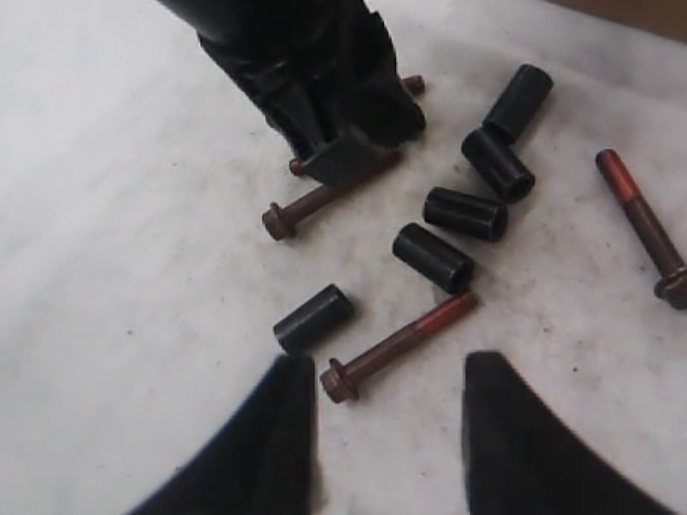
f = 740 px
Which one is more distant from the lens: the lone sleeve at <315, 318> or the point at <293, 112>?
the lone sleeve at <315, 318>

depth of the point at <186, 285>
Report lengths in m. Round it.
0.39 m

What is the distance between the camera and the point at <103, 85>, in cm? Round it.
47 cm

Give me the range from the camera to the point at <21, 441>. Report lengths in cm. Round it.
40 cm

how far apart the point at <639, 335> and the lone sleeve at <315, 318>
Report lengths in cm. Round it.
14 cm

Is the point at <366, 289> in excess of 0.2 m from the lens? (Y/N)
Y

